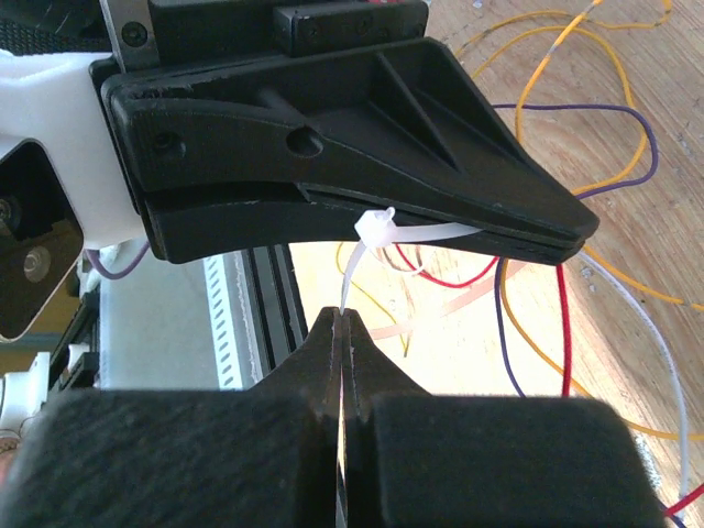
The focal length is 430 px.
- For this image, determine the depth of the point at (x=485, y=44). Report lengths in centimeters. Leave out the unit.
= 24.0
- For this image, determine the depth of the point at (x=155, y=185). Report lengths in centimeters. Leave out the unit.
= 10.8
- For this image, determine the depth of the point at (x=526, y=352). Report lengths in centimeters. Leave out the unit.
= 19.9
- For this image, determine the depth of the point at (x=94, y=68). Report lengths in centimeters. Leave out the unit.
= 10.7
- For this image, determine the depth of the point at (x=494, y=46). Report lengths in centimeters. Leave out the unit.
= 23.5
